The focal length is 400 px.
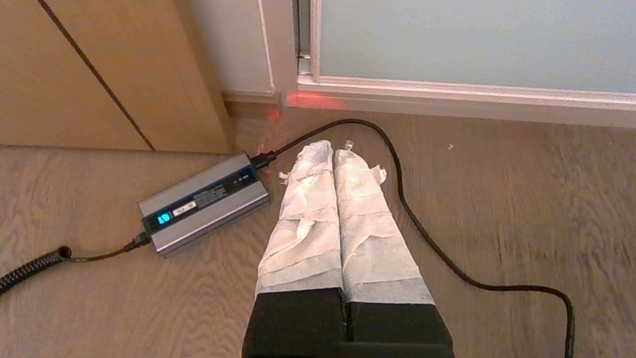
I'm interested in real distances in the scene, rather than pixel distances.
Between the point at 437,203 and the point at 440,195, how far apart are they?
1.9 centimetres

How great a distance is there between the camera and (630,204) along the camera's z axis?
80.4cm

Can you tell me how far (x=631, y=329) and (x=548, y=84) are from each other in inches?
17.85

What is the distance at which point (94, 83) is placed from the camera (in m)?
0.599

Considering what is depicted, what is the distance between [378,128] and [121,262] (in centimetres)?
58.6

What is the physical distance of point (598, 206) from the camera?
801 millimetres

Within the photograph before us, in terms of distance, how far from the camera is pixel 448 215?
0.787 metres

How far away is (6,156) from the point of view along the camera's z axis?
2.701ft

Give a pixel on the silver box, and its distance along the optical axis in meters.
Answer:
(205,203), 0.733 meters

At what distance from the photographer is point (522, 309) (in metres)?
0.721

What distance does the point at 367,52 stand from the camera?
0.736m

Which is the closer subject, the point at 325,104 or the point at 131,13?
the point at 131,13

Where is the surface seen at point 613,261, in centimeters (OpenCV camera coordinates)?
(53.5, 15.0, 75.9)

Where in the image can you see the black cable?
(418,224)

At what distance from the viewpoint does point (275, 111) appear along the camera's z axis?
33.58 inches

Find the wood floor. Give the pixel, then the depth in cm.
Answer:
(510, 193), 80.9 cm

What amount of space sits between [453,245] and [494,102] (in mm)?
307

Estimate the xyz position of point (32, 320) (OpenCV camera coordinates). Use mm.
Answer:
(-527, 263, 696)
